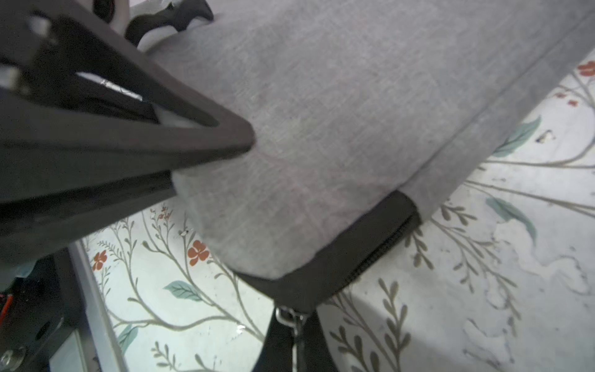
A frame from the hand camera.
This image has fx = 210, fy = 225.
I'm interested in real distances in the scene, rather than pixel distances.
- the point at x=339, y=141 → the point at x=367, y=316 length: 7.4 cm
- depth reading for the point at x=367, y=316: 9.3 cm
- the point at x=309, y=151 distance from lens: 8.8 cm
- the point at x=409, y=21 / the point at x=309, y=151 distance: 8.3 cm
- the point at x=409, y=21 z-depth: 10.4 cm
